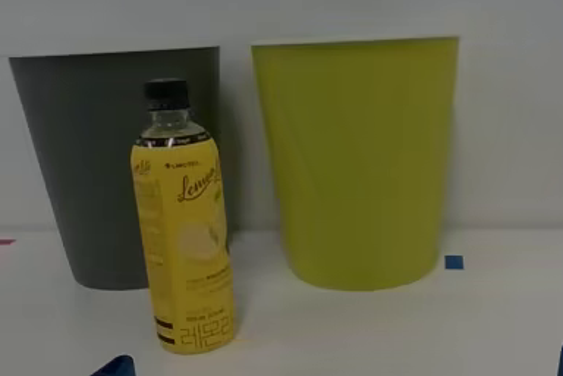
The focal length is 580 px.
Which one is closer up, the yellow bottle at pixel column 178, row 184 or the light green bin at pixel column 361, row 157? The yellow bottle
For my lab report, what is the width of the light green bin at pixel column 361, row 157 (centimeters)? ~16.4 cm
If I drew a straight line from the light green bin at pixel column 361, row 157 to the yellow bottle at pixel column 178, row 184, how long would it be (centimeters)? ~16.1 cm
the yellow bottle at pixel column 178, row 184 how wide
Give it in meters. ~0.061 m
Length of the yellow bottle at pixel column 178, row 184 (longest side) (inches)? ~8.1 in
